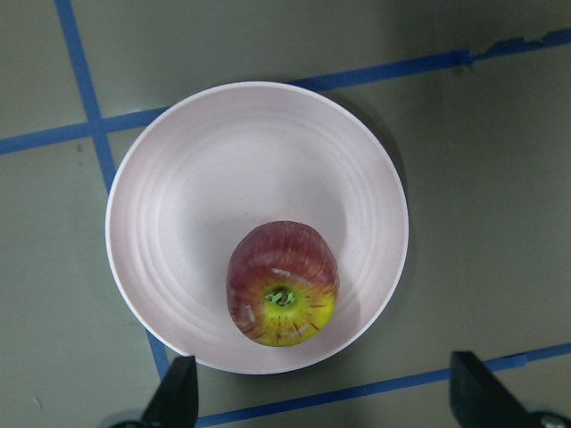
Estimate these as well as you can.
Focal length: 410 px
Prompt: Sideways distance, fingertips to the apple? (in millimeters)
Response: About 16 mm to the left, I think.

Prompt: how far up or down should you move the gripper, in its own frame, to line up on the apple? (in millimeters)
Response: You need 15 mm up.

